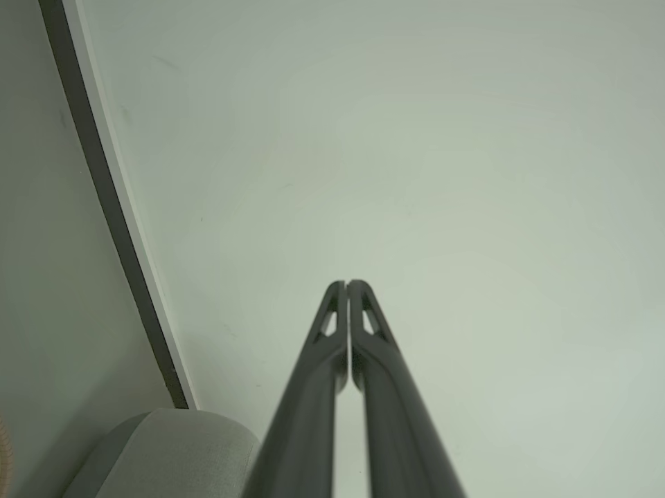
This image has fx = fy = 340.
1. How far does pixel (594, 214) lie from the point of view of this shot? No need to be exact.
Roughly 63 cm.
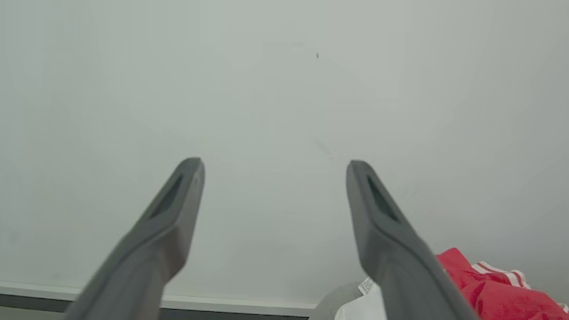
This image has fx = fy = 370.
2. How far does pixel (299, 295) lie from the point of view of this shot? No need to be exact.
Roughly 78 cm.
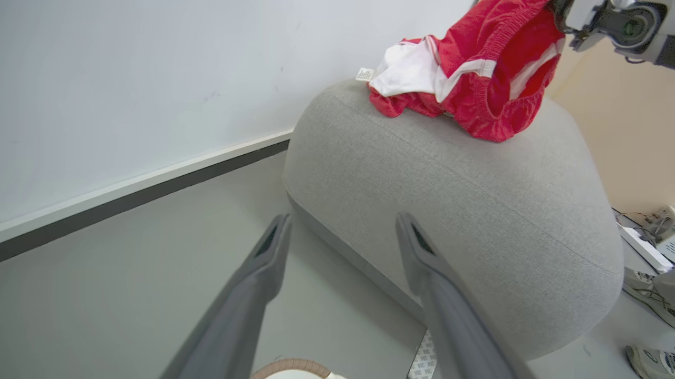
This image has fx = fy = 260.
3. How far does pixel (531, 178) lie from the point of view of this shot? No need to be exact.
Roughly 36 cm.
